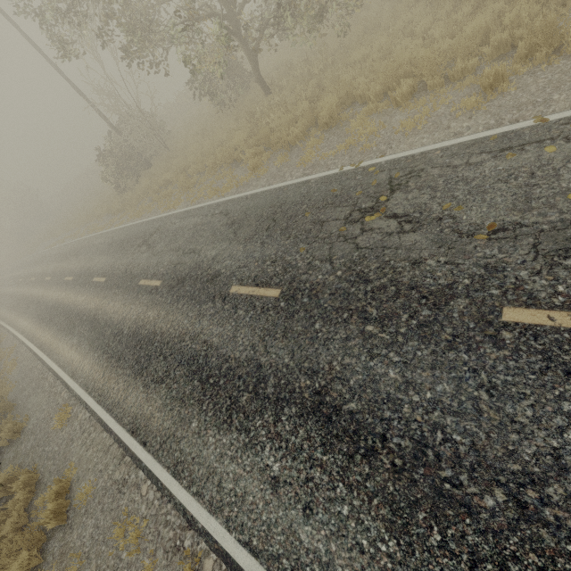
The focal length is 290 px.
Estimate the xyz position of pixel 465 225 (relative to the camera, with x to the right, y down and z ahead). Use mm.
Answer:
(2634, -882, 4184)

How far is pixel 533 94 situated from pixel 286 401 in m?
6.92

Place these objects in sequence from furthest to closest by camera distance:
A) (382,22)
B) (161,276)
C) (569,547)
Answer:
1. (382,22)
2. (161,276)
3. (569,547)

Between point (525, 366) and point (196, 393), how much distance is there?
4.98 metres

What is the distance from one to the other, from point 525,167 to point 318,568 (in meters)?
5.84

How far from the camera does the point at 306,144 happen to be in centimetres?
899

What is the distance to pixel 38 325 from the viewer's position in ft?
46.7

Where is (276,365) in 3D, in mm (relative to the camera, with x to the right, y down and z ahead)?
(-154, 1311, 4688)

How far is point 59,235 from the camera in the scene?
96.6 ft

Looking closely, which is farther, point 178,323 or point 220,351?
point 178,323

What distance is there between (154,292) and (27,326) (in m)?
12.2

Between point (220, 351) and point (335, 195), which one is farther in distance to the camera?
point (335, 195)

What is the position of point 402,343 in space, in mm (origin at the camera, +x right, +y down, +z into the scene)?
(1533, 764, 3730)

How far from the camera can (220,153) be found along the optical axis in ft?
38.9

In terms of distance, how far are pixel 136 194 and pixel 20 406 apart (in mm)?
12487

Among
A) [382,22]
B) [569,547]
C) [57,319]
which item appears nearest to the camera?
[569,547]

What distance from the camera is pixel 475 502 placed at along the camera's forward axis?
2615 mm

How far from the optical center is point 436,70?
6.86m

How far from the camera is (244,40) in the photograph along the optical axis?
12188 millimetres

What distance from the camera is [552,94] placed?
4938mm

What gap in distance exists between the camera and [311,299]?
502cm

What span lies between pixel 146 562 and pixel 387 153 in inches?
345
